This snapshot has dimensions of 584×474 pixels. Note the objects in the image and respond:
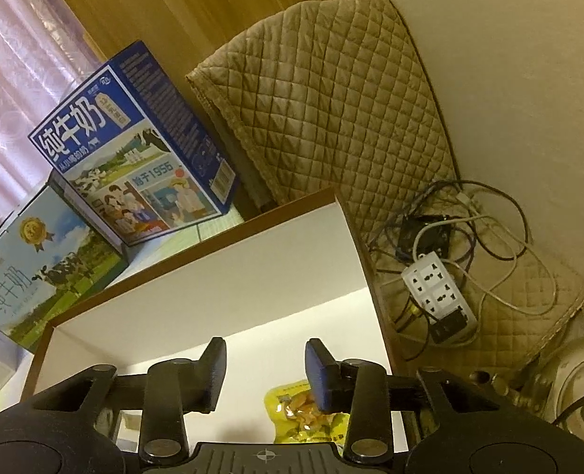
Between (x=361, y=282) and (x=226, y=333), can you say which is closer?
(x=361, y=282)

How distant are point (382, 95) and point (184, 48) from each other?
372 mm

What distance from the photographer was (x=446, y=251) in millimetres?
692

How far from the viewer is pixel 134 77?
0.386 meters

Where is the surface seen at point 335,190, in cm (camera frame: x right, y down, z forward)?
(3.1, -3.3, 24.7)

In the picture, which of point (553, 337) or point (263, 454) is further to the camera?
point (553, 337)

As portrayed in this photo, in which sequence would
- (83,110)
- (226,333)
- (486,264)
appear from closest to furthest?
(226,333) < (83,110) < (486,264)

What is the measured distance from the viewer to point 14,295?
0.453 metres

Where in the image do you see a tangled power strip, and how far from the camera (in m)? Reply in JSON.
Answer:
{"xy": [439, 297], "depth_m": 0.551}

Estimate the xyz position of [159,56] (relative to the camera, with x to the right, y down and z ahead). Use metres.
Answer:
(-0.213, -0.305, 0.501)

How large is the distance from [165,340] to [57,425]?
320mm

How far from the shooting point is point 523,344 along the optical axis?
1.596 feet

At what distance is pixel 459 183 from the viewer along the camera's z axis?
76.5 cm

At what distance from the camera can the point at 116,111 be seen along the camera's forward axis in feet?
1.315

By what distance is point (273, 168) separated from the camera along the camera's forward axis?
60.9 centimetres

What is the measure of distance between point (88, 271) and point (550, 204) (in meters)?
0.829

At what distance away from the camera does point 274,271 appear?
0.295 metres

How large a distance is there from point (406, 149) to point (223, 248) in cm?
54.9
